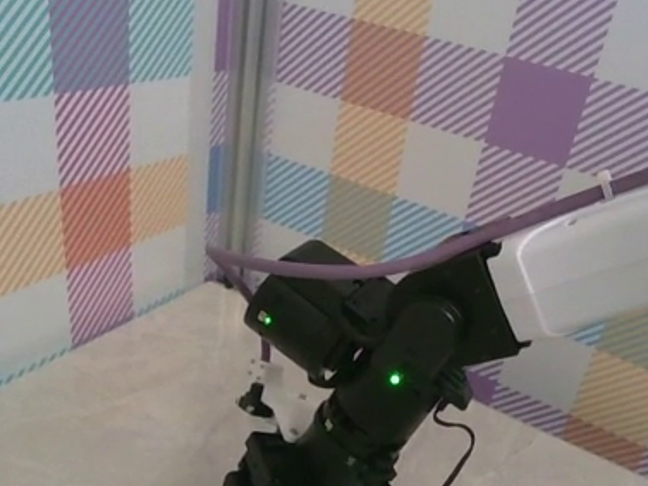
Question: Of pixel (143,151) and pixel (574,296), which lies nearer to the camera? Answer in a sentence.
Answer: Of pixel (143,151) and pixel (574,296), the lower depth value goes to pixel (574,296).

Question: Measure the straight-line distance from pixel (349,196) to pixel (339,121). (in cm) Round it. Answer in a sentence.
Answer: Pixel (349,196) and pixel (339,121) sit about 9 cm from each other.

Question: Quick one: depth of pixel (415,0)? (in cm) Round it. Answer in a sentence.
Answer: The distance from the camera to pixel (415,0) is 70 cm.

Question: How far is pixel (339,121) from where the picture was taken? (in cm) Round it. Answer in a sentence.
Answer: As far as I can tell, pixel (339,121) is 79 cm from the camera.

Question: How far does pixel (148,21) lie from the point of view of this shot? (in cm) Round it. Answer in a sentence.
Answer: The estimated depth of pixel (148,21) from the camera is 69 cm.

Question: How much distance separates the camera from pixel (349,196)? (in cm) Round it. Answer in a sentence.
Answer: From where the picture was taken, pixel (349,196) is about 81 cm away.

